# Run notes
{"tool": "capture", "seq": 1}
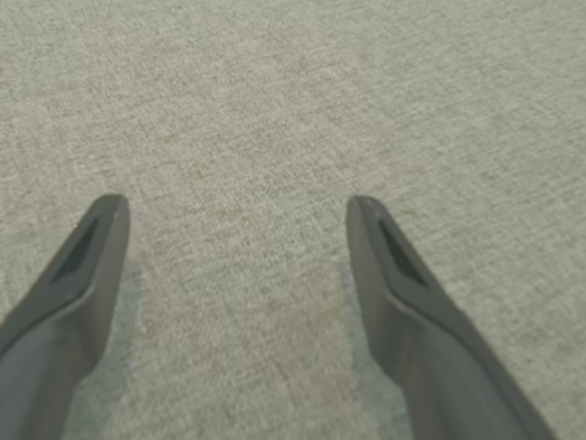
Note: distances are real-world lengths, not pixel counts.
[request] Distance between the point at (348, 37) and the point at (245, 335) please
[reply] roughly 11.6 cm
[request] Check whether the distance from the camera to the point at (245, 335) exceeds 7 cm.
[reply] yep
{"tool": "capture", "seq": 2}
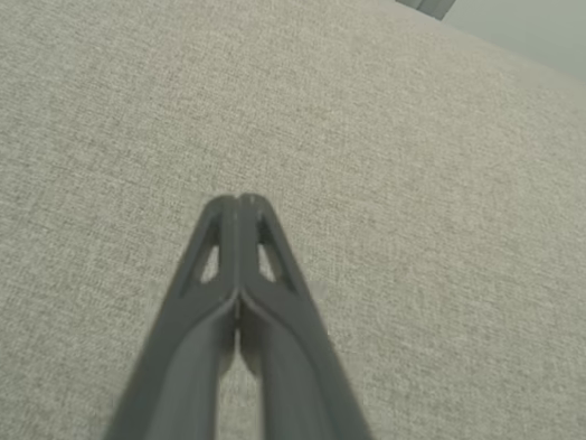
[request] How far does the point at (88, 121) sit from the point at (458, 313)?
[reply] roughly 15.6 cm
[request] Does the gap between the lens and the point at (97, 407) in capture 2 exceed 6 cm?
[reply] yep
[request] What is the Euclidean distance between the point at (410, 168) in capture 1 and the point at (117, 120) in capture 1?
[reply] roughly 7.7 cm
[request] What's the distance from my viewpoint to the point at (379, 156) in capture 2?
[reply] roughly 25.4 cm
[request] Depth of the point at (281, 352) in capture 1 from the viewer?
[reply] roughly 10.2 cm
